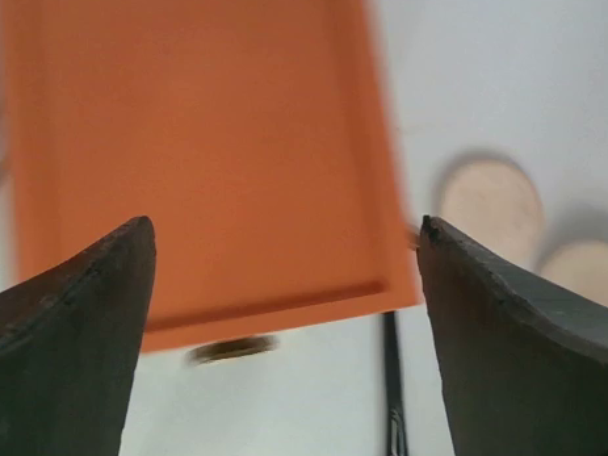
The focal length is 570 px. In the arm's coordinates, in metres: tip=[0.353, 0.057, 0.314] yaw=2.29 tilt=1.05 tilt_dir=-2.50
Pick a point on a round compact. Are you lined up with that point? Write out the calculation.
Round compact: pixel (592, 267)
Going straight down, the gripper lands at: (260, 238)
Offset right in the picture ≈ 0.280 m
Offset up in the picture ≈ -0.018 m
Picture right, in the arm's axes = (cos(yaw), sin(yaw)) = (cos(2.29), sin(2.29)) = (-0.659, 0.752)
Picture up, in the arm's axes = (-sin(yaw), cos(yaw)) = (-0.752, -0.659)
Move = offset right × picture right + offset up × picture up = 0.280 × (-0.659, 0.752) + (-0.018) × (-0.752, -0.659) = (-0.171, 0.222) m
New position = tip + move = (0.353, 0.057) + (-0.171, 0.222) = (0.182, 0.279) m
Length of the move = √((-0.171)² + 0.222²) = 0.280 m
Lined up (within 0.02 m)? 0.280 ≥ 0.02, so no
